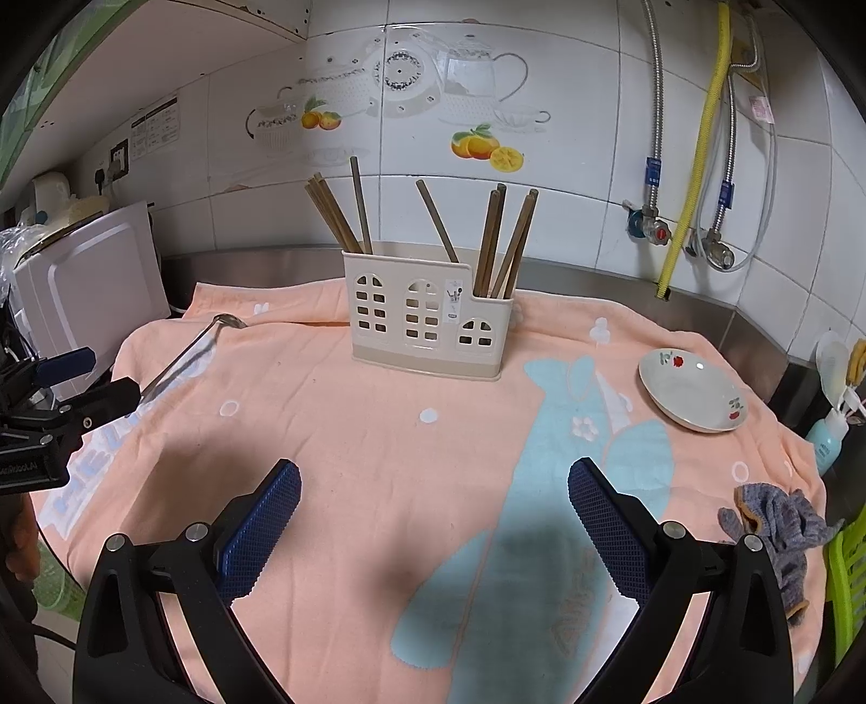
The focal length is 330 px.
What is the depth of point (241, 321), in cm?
45.7
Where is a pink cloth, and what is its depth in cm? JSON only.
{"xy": [398, 487], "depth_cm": 27.4}
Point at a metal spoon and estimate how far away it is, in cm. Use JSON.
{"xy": [223, 319], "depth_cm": 43.3}
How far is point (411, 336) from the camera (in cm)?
38.6
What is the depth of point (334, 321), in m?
0.485
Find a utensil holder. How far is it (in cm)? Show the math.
Pixel: (416, 316)
Edge pixels: (348, 300), (509, 318)
Size in the image = √((509 - 348)² + (318 - 300)²) = 162 px
Physical size ≈ 18.6 cm
Distance = focal length · physical size / size in the image = 330 · 18.6 / 162 = 37.9 cm
